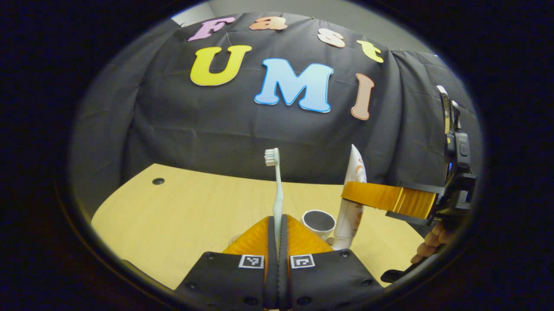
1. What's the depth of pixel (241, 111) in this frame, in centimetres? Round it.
From where the picture was taken, pixel (241, 111) is about 68 centimetres away.
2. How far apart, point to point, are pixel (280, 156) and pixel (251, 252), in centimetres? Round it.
Pixel (280, 156) and pixel (251, 252) sit about 72 centimetres from each other.
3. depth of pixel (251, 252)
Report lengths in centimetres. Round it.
Pixel (251, 252) appears at a camera distance of 7 centimetres.
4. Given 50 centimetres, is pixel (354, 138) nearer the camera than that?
No
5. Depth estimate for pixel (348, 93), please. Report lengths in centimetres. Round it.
The camera's distance to pixel (348, 93) comes out to 70 centimetres.
